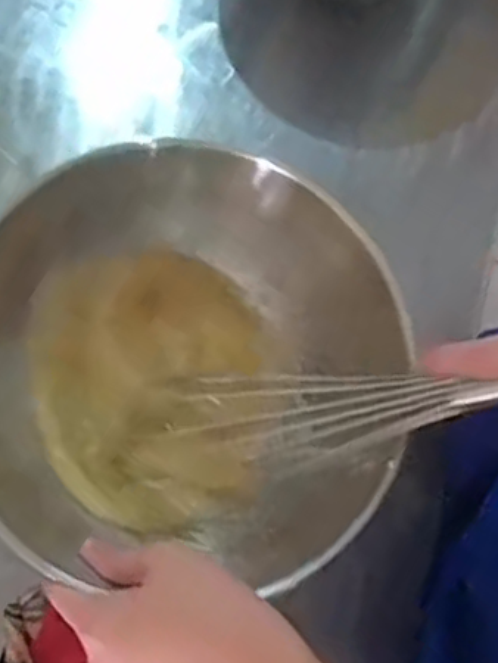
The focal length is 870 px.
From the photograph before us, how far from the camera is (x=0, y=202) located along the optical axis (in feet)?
1.816

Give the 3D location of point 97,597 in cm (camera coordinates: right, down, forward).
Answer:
(-7.2, 12.6, 41.7)

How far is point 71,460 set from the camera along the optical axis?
507 mm

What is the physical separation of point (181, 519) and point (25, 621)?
0.109m

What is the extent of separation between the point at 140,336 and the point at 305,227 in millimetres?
123

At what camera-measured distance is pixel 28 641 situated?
0.495 metres

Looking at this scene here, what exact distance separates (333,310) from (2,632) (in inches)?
10.49

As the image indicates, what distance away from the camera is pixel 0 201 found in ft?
1.817

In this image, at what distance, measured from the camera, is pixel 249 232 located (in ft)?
1.687

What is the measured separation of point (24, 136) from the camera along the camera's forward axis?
567mm

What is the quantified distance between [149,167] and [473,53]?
313mm

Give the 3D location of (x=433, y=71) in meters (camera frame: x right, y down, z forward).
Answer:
(0.141, -0.200, 0.673)

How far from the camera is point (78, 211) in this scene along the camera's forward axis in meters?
0.469

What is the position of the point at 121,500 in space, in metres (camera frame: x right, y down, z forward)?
(-0.073, 0.095, 0.494)

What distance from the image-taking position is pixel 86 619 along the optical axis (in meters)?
0.410

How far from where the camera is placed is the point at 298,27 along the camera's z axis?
65.8 cm

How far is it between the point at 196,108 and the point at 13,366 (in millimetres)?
240
